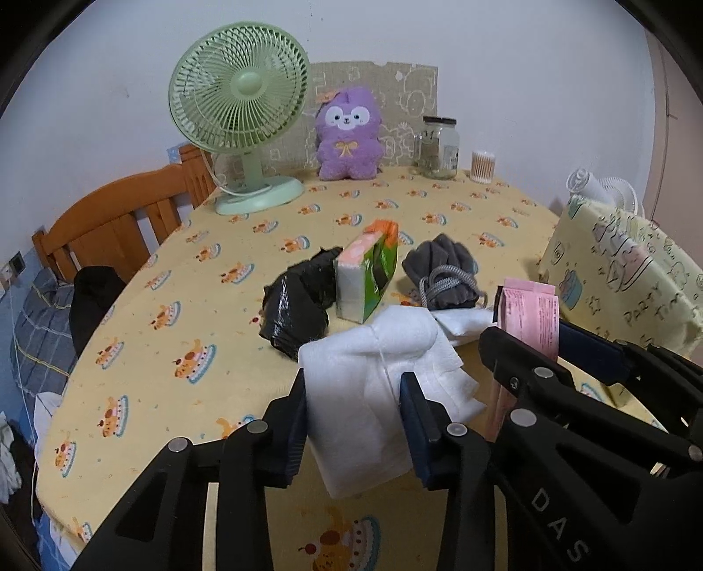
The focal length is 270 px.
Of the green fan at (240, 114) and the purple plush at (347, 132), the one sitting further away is the purple plush.
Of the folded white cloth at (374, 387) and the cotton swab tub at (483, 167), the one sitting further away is the cotton swab tub.
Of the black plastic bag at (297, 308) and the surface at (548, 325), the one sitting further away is the black plastic bag at (297, 308).
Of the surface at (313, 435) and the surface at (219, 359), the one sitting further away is the surface at (219, 359).
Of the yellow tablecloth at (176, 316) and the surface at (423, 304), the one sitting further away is the yellow tablecloth at (176, 316).
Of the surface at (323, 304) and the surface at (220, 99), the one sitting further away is the surface at (220, 99).
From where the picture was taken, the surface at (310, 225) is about 34.6 centimetres away.
